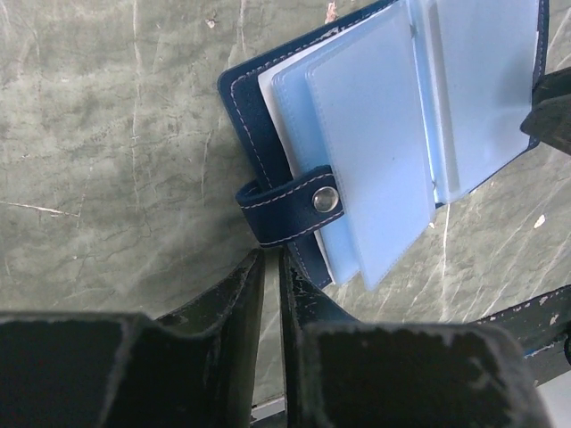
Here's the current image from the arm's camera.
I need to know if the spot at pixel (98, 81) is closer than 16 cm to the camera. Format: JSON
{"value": true}
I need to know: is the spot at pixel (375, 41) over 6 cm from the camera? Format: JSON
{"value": true}
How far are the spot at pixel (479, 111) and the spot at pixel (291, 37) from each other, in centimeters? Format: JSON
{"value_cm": 10}
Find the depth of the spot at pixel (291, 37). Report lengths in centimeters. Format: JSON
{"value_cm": 12}
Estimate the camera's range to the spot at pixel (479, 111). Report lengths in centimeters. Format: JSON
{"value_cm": 16}
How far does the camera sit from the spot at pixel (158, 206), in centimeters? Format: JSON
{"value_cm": 13}
